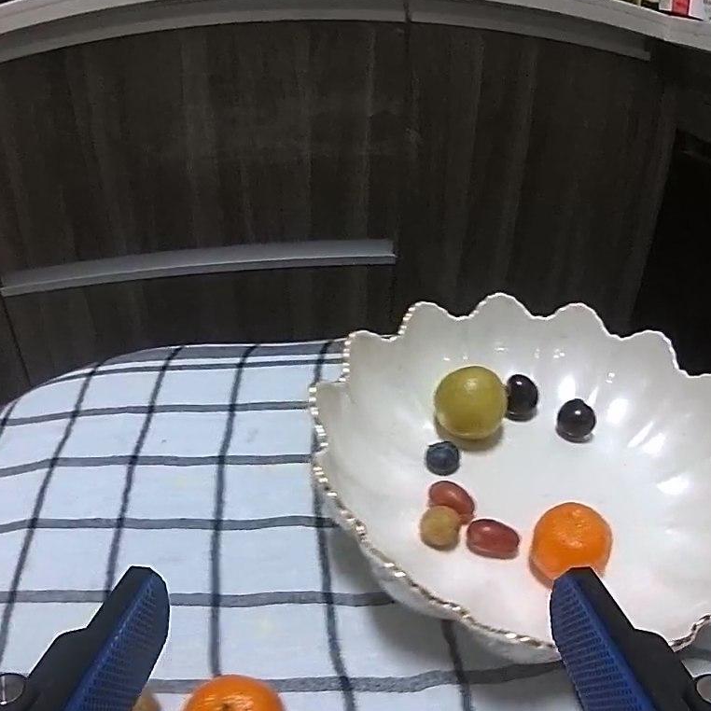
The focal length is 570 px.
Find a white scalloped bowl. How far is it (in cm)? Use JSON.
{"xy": [674, 515], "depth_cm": 32.2}
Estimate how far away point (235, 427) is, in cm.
39.3
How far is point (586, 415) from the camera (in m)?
0.372
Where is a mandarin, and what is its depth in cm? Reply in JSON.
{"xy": [570, 537], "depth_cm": 27.8}
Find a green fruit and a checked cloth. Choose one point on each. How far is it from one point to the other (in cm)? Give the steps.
Green fruit: pixel (468, 401), depth ≈ 35.8 cm
Checked cloth: pixel (178, 494), depth ≈ 34.5 cm
Offset across the image ≈ 19.2 cm
Depth offset = 35.8 - 34.5 = 1.3 cm
Distance = √(offset across the image² + depth offset²) = √(19.2² + 1.3²) = 19.2 cm
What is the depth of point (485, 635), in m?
0.210
